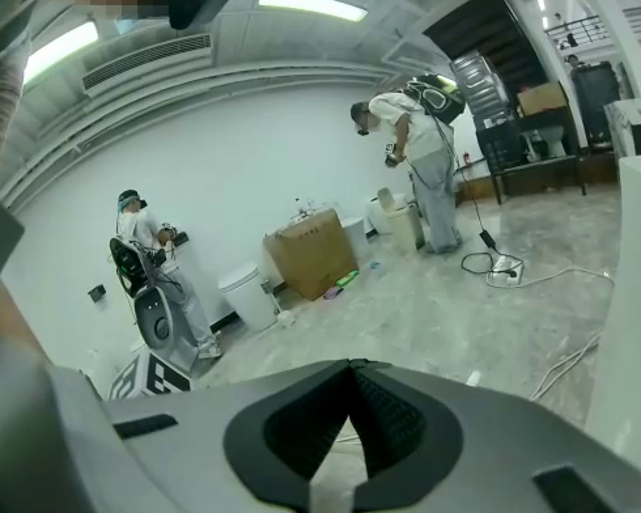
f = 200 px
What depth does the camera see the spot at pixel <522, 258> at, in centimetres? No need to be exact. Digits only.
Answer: 78
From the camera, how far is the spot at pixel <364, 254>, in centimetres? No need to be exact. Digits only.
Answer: 212
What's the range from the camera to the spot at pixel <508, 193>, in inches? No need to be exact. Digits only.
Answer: 68
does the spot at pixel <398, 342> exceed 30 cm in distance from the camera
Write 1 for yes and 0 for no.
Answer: 1
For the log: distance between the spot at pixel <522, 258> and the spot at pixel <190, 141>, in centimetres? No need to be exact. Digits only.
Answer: 310
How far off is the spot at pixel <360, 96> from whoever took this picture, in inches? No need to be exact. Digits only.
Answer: 107
